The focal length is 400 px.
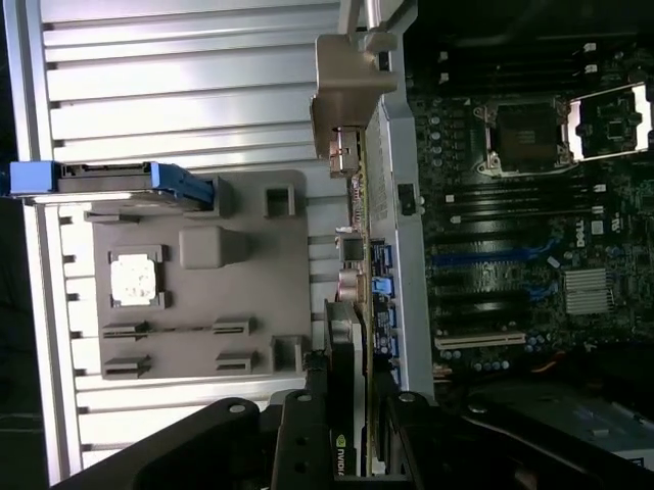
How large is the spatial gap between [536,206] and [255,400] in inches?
13.67

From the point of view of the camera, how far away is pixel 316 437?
86mm

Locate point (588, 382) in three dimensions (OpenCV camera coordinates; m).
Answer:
(0.221, 0.112, 0.336)

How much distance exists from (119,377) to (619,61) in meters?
0.587

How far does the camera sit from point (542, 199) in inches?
15.65

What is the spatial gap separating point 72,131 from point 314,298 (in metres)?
0.306

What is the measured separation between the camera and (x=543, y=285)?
401 mm

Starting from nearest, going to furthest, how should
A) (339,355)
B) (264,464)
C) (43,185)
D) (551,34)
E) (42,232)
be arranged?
(264,464)
(339,355)
(43,185)
(551,34)
(42,232)

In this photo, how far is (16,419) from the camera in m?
1.252

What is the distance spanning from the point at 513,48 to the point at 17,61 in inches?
19.84

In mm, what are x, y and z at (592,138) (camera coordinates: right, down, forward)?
(266, -112, 398)

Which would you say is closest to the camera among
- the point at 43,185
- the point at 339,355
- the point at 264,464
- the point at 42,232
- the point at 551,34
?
the point at 264,464

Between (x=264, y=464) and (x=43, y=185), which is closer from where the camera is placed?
(x=264, y=464)

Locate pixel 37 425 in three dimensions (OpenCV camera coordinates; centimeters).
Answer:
(-90.9, 55.2, 125.2)

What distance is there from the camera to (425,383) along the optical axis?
0.816 feet

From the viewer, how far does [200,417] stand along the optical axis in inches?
3.74

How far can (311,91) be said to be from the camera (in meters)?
0.412

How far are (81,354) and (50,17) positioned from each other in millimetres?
351

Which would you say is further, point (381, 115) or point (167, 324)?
point (167, 324)

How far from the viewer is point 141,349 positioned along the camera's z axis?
0.410 meters

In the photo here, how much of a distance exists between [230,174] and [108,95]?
151 millimetres

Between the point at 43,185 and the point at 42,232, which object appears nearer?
the point at 43,185

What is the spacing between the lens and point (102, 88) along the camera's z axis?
41.1 centimetres
